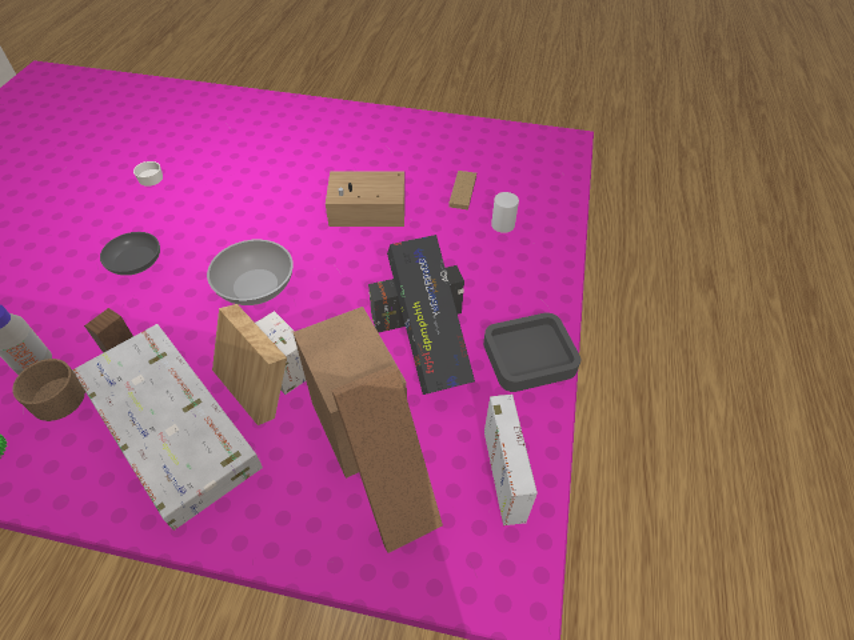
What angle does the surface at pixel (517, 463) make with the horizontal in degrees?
About 0 deg
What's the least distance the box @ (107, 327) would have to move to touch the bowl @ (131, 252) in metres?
About 0.10 m
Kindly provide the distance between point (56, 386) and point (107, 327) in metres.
About 0.10 m
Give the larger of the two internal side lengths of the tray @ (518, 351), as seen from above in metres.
About 0.09 m
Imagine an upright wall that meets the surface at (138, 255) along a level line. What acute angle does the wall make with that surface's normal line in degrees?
About 0 deg
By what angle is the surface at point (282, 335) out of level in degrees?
About 0 deg
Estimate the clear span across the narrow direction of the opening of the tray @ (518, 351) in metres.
About 0.08 m
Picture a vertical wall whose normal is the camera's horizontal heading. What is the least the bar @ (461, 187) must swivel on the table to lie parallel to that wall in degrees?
About 78 deg
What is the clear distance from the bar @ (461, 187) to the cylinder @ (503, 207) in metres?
About 0.05 m
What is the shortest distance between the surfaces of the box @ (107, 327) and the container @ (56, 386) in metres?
About 0.04 m
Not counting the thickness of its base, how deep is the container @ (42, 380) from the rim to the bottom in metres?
About 0.04 m
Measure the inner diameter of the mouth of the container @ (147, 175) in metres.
About 0.04 m
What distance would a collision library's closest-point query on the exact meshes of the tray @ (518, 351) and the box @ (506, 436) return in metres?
About 0.05 m
